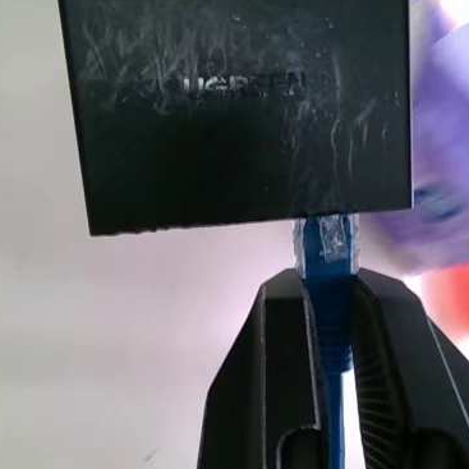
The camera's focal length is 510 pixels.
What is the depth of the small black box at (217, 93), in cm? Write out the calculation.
Actual size: about 4.8 cm
Edge pixels: (72, 95), (409, 91)
Size in the image = sqrt((409 - 72)^2 + (95 - 91)^2) = 337 px
Depth = focal length * actual size / size in the image = 510 * 4.8 / 337 = 7.3 cm
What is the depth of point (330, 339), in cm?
9.0
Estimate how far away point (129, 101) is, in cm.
6.9
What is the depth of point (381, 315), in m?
0.075
